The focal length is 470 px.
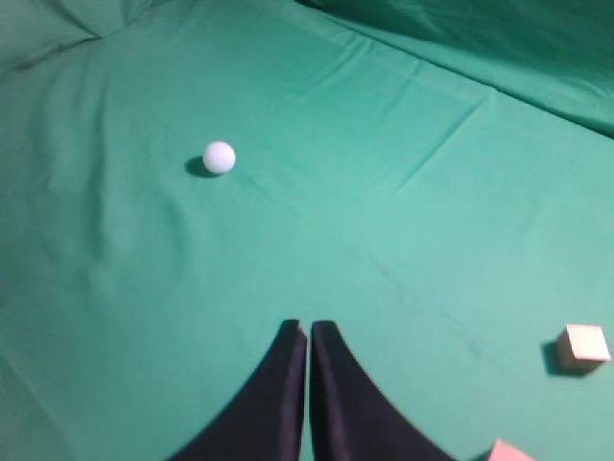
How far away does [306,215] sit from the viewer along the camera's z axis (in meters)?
0.57

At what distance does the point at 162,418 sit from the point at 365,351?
197mm

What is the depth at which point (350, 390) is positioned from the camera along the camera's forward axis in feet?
0.27

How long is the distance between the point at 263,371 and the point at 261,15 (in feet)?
2.96

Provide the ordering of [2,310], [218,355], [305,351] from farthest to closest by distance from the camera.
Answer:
[2,310] → [218,355] → [305,351]

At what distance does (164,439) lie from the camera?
0.42m

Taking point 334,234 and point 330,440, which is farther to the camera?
point 334,234

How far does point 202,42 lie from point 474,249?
597mm

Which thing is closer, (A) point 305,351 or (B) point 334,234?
(A) point 305,351

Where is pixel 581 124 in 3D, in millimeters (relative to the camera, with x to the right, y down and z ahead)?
(378, -123, 658)

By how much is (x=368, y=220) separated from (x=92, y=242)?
33.1cm

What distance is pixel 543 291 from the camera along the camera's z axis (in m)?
0.49

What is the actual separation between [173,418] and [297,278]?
182 millimetres

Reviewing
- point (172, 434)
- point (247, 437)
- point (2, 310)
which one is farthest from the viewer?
point (2, 310)

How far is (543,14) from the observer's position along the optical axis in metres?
0.64

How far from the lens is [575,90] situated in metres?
0.66

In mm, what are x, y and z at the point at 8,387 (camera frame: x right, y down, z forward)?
(-290, 168, 457)

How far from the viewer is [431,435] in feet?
1.35

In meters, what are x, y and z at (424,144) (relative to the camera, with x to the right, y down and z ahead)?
(0.157, -0.094, 0.643)

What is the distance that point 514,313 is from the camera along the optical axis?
48.0cm

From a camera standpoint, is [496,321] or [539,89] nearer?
[496,321]

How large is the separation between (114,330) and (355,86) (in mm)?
486

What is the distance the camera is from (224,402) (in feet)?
1.43
